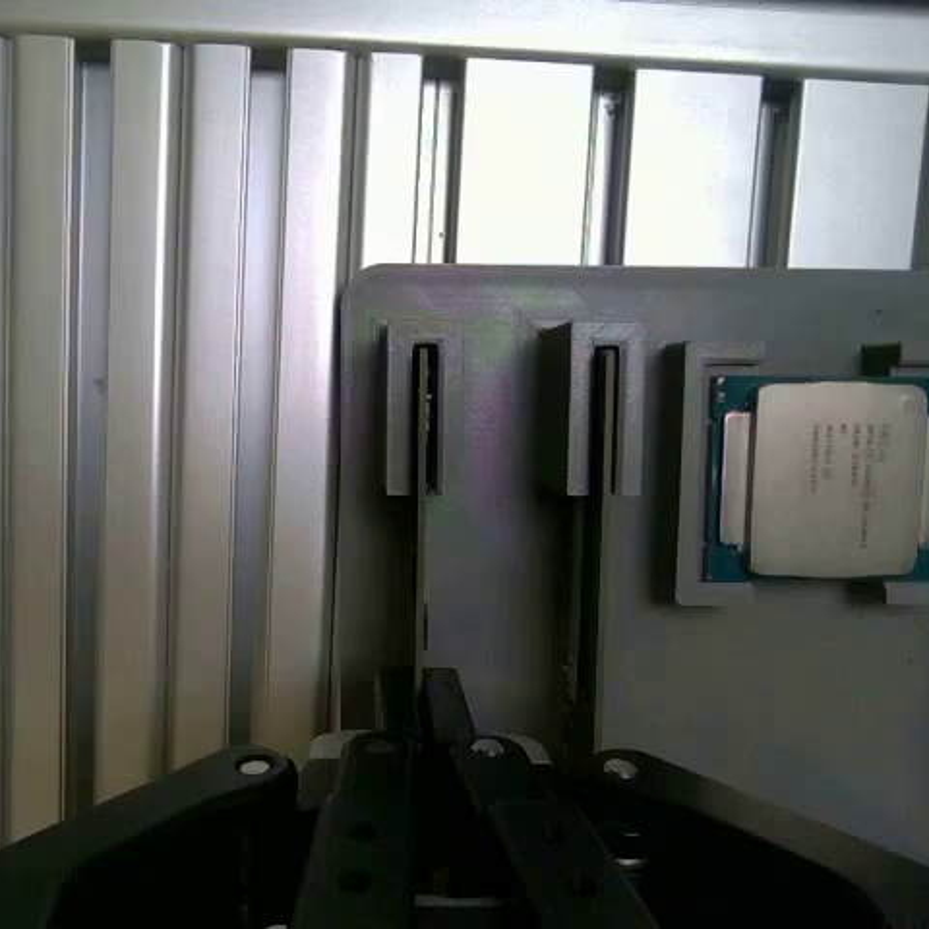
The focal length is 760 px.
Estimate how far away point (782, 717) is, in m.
0.18
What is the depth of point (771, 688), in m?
0.18
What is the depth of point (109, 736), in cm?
18.5
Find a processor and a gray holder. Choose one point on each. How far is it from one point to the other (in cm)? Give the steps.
Processor: at (825, 480), depth ≈ 16.1 cm
Gray holder: at (782, 736), depth ≈ 17.9 cm
Offset across the image ≈ 6.1 cm
Depth offset = 17.9 - 16.1 = 1.8 cm
Total distance = sqrt(offset across the image^2 + depth offset^2) = sqrt(6.1^2 + 1.8^2) = 6.4 cm
